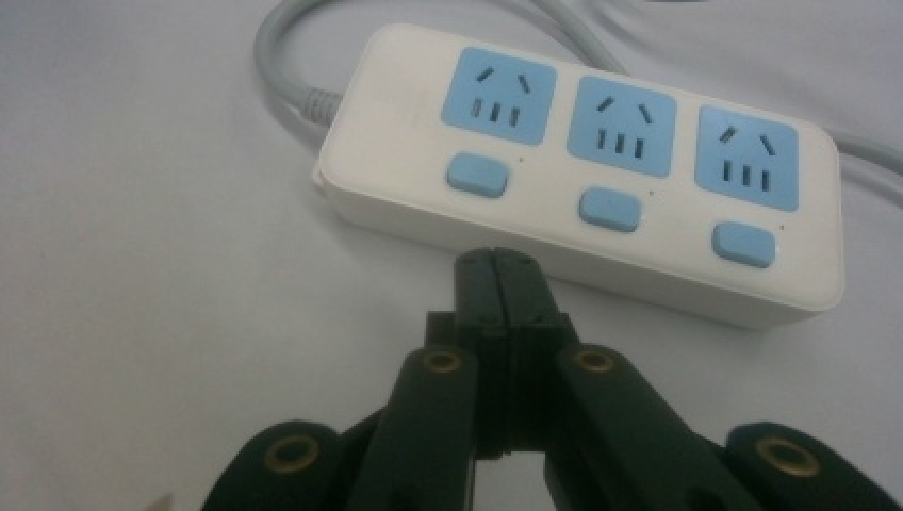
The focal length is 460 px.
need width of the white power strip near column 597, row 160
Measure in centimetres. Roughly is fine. 7 cm
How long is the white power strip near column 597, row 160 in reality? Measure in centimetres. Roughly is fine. 17 cm
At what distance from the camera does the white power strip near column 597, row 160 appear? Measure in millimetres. 149 mm
